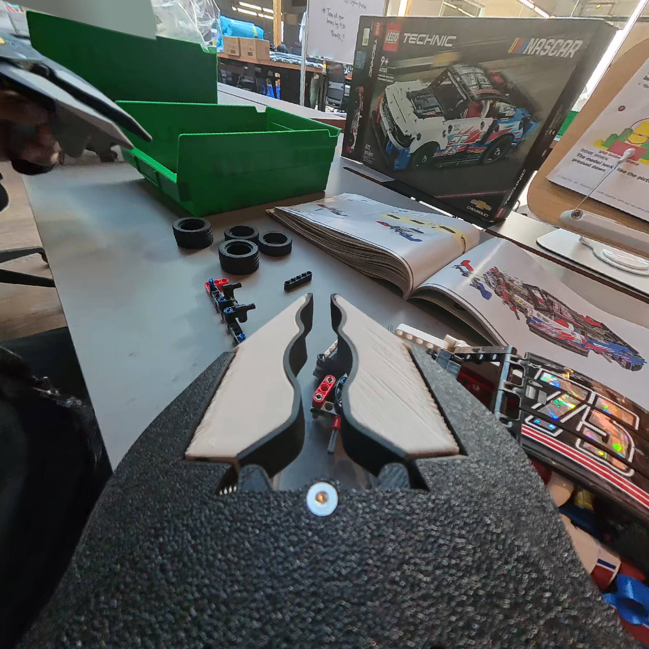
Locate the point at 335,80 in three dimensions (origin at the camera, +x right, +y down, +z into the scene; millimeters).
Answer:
(181, -4021, 4483)

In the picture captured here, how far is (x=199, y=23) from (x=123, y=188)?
1.250 ft

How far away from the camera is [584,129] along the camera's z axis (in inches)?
14.65

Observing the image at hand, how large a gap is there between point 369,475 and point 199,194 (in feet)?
1.252

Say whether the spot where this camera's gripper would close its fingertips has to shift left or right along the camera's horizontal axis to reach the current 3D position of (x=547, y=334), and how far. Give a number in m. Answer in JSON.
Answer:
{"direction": "right", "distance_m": 0.232}

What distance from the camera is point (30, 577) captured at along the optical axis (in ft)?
0.524

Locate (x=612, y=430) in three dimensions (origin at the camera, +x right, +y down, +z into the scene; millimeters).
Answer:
(140, 51, 132)

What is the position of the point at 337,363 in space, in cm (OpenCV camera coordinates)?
(0.9, 2.8, 19.2)

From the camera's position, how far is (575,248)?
0.470 m

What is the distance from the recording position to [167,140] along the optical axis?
0.459 m

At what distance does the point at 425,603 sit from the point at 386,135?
0.773 m

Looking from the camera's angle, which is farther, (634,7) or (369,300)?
(634,7)

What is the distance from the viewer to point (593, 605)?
4.3 cm

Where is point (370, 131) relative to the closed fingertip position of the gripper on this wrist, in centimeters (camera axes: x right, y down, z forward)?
(11.2, -45.5, 50.8)

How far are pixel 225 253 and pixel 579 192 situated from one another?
1.554 ft

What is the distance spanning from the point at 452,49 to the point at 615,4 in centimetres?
713.9

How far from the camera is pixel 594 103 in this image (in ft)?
1.201

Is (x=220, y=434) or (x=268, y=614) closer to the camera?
(x=268, y=614)

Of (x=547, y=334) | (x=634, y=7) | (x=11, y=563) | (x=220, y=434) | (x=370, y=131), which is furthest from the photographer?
(x=634, y=7)

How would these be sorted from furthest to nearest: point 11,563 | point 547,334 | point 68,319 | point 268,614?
point 547,334 → point 68,319 → point 11,563 → point 268,614

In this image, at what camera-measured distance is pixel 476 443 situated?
66 millimetres

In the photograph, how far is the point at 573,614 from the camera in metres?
0.039

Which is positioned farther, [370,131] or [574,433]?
[370,131]

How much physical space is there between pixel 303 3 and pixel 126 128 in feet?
21.713

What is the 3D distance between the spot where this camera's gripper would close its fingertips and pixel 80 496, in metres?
0.195

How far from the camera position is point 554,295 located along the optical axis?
328mm

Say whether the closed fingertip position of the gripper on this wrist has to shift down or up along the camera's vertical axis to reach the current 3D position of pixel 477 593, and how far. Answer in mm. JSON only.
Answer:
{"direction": "down", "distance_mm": 54}
